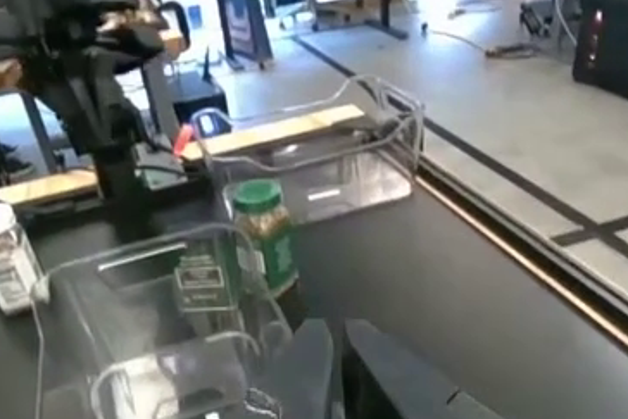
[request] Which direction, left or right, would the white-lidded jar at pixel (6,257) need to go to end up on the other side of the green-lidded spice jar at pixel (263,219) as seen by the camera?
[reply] right
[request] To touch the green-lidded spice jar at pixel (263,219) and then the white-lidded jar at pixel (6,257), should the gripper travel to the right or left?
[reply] left
